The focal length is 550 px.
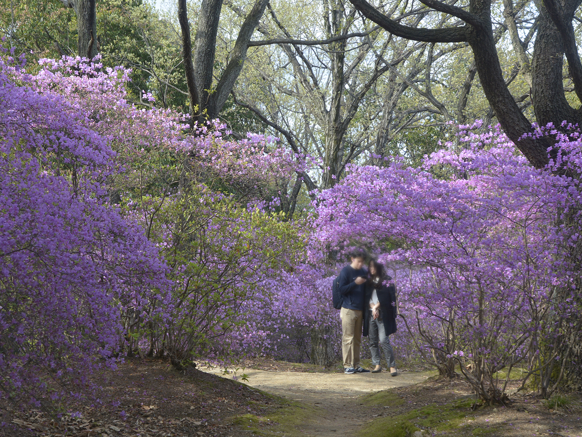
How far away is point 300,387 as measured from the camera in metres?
8.36

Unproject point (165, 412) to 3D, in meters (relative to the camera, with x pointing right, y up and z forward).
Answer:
(-1.21, -1.87, 5.20)

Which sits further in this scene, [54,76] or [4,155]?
[54,76]

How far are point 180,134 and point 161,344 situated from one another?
2.64 meters

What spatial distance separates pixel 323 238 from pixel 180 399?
2.72 meters

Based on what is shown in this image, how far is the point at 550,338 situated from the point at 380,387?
360 cm

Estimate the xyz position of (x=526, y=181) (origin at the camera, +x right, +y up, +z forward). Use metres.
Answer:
(2.14, 0.33, 5.14)

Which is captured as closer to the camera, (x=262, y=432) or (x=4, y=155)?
(x=4, y=155)

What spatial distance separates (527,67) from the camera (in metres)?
8.80

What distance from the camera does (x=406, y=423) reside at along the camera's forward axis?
5.43 m

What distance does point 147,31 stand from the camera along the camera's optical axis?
16.4 meters

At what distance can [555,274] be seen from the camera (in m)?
4.83

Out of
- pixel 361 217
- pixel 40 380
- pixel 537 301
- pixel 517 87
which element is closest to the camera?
pixel 40 380

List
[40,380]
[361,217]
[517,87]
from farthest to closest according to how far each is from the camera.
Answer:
[517,87]
[361,217]
[40,380]

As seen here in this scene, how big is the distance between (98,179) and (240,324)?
2227 millimetres

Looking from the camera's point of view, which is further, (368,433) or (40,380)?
(368,433)

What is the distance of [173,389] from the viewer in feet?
18.9

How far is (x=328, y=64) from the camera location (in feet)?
69.4

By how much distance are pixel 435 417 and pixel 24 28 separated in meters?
18.5

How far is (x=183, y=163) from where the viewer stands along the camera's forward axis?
6.70 metres

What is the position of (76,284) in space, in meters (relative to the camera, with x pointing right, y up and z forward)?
(-1.33, -0.41, 3.32)

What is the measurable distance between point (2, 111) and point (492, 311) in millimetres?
4244

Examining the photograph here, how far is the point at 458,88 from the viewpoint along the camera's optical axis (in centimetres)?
2151
